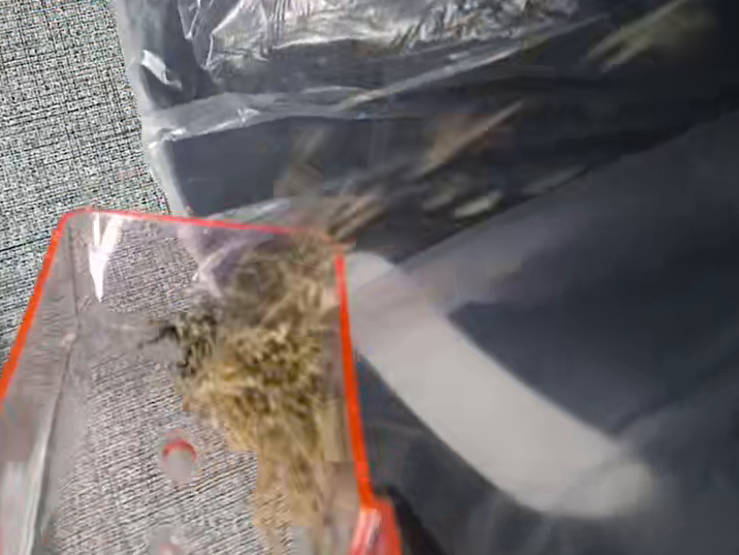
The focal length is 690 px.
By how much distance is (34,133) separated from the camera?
685 mm

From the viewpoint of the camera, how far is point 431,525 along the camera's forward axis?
0.15m

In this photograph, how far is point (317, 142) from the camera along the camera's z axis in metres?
0.19

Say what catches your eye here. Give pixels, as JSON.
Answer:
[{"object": "clear red-rimmed tray", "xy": [91, 481]}, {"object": "clear liner bag", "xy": [701, 73]}]

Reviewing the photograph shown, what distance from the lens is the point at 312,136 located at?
7.57 inches

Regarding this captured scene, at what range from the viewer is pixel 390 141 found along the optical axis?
0.19 meters

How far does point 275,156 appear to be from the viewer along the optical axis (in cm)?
19.2

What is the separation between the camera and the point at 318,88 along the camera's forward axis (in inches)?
7.55

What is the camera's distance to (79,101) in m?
0.71
